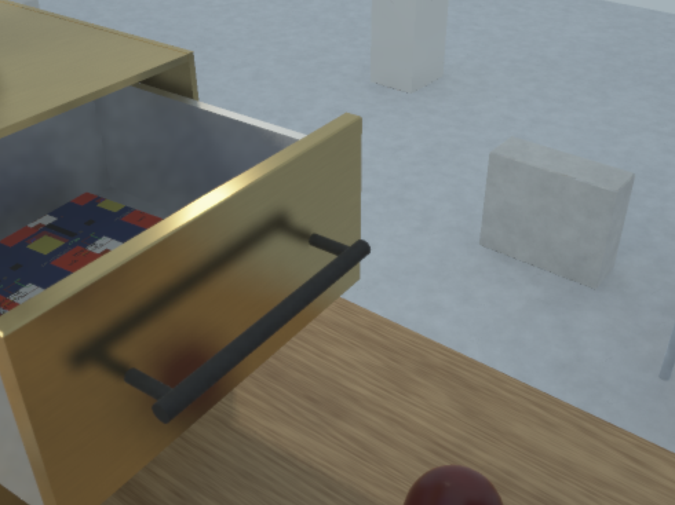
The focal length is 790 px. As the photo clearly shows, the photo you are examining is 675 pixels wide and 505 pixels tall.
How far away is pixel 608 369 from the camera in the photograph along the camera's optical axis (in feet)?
6.54

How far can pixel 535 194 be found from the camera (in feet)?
7.41

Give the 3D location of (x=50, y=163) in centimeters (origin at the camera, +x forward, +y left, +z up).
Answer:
(59.6, 21.4, 6.7)

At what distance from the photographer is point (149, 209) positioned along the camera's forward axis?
62.2 cm

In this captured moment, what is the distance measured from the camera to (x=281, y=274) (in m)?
0.46

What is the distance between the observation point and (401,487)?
1.861 feet

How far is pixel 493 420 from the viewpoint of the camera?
62.1 centimetres

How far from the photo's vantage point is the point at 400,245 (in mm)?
2480

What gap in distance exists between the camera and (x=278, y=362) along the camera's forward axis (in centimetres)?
68.1

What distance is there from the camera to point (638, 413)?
73.43 inches
